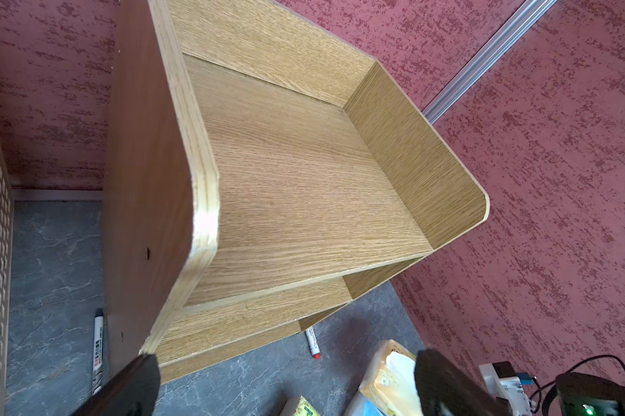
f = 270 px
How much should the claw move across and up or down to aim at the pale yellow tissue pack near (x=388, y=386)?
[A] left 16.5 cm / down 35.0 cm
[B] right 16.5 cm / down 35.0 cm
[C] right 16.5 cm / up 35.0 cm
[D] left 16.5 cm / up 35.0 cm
[B] right 16.5 cm / down 35.0 cm
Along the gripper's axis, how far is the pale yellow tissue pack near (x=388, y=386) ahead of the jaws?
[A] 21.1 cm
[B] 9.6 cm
[A] 21.1 cm
